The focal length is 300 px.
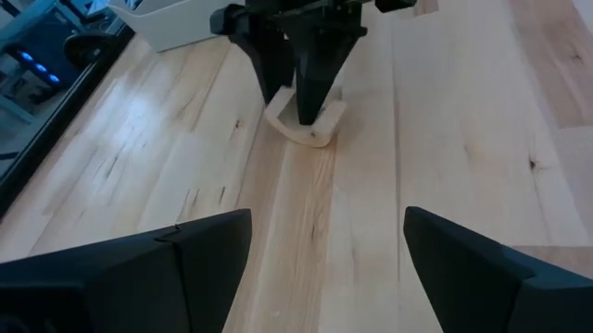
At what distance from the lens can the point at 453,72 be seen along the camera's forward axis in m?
0.235

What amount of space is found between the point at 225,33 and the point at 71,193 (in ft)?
0.816

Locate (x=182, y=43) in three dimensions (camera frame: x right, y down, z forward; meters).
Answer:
(-0.171, -0.186, 0.437)

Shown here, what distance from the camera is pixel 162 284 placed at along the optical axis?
0.055m

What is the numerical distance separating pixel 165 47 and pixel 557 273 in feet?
1.666

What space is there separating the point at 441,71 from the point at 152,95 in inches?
13.41

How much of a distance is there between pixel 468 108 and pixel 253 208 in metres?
0.173

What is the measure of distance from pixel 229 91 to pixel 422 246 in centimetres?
28.8

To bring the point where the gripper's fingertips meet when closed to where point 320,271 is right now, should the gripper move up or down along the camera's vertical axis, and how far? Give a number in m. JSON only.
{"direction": "down", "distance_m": 0.045}

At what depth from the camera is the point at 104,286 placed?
40 millimetres

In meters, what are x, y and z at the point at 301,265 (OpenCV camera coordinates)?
(0.001, 0.062, 0.194)

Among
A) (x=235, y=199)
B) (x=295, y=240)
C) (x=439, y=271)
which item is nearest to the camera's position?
(x=439, y=271)

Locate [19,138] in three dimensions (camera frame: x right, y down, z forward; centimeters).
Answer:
(-238.4, -26.8, 253.5)

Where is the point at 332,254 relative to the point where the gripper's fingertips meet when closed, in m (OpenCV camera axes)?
(0.011, 0.035, 0.081)

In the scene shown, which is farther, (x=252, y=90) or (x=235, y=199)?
(x=252, y=90)

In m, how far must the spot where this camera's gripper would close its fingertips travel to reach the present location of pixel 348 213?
0.095

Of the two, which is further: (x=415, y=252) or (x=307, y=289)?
(x=307, y=289)

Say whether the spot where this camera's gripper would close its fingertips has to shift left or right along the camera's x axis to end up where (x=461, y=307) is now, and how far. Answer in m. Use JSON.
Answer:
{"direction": "right", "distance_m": 0.031}

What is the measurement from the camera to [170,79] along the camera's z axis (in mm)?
396

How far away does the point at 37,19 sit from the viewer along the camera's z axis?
8.354 ft

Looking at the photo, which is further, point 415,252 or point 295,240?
point 295,240

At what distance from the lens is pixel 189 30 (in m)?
0.418

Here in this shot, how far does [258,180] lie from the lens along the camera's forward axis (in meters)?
0.245

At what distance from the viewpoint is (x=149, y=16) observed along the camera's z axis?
41.2 centimetres

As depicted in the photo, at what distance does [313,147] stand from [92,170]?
269 mm

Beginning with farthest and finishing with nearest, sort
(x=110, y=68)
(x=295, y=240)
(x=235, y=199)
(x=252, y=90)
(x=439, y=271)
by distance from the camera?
1. (x=110, y=68)
2. (x=252, y=90)
3. (x=235, y=199)
4. (x=295, y=240)
5. (x=439, y=271)

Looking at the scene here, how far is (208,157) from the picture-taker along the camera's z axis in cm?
28.2
